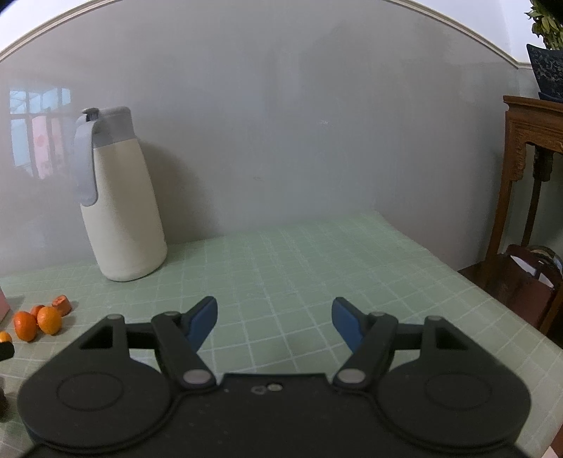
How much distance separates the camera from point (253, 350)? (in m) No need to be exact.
~0.24 m
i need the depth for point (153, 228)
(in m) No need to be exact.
~0.37 m
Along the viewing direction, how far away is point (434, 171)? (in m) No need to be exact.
~0.56 m
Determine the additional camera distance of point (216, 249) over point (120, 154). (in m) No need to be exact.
~0.14 m
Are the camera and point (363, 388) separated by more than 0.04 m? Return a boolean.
true
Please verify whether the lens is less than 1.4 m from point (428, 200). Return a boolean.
true
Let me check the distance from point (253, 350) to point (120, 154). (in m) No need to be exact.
~0.30 m
